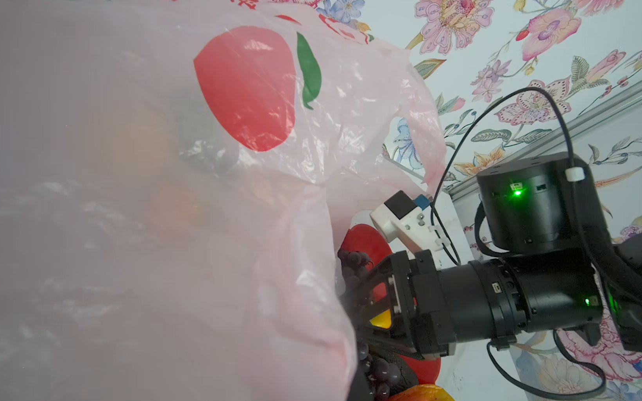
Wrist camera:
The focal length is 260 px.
Can you tell me which is farther away, pixel (369, 292) or pixel (568, 168)?
pixel (369, 292)

I'd like the distance from the camera to pixel (409, 283). I need it in millimeters. Leave out the unit.
204

which one closer to camera, pixel (426, 370) or pixel (423, 350)?
pixel (423, 350)

Could you estimate how far pixel (434, 331) is from the camera in millimeters? Leave out the unit.
181

distance pixel (580, 107) and pixel (426, 370)
I need it in millimeters. Leave out the unit.
719

